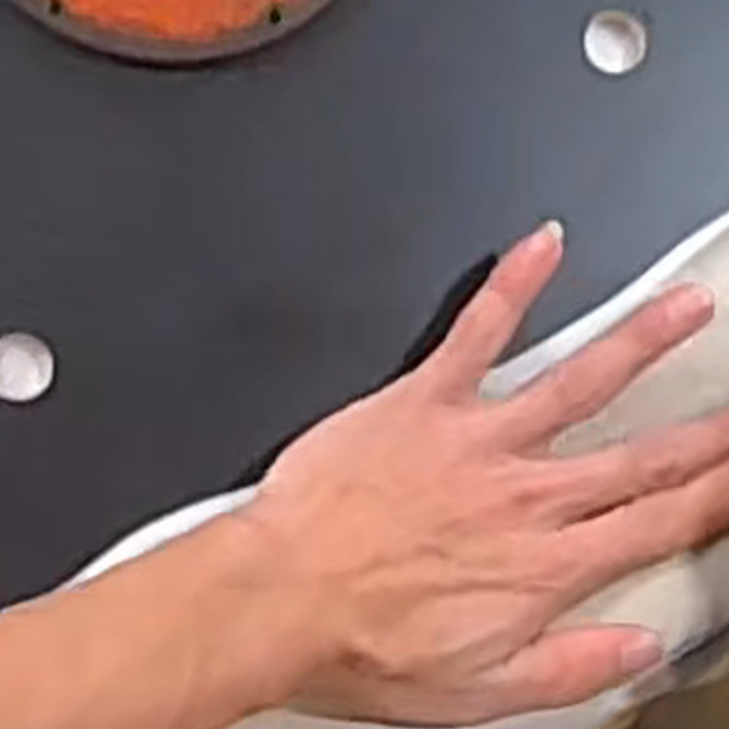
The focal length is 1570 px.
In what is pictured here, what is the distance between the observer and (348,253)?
0.526 m

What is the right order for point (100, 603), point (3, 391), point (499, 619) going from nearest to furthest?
point (100, 603), point (499, 619), point (3, 391)

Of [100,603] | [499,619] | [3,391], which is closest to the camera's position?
[100,603]

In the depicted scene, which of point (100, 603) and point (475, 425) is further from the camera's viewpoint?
point (475, 425)

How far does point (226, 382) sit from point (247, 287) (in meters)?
0.032

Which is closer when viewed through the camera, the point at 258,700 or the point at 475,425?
the point at 258,700

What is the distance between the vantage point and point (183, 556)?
1.411ft

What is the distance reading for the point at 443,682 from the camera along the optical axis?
453 mm

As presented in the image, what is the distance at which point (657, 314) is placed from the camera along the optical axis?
19.02 inches

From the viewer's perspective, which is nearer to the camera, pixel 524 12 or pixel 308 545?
pixel 308 545

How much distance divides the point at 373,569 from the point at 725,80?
206 mm

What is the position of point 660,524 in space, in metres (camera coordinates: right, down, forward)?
(0.091, 0.049, 0.477)

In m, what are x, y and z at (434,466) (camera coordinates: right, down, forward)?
(0.021, 0.030, 0.470)

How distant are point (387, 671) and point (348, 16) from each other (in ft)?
0.702

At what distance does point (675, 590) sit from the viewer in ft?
1.600

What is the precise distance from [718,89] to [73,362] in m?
0.229

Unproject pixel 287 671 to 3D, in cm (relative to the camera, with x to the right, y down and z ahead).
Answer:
(-2.1, 8.5, 43.4)

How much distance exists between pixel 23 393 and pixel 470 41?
0.601 ft

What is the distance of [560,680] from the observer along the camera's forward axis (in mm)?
459

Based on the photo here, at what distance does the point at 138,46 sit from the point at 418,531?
178mm

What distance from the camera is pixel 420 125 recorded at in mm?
523

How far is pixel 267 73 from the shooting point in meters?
0.520

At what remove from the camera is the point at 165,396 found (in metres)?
0.522
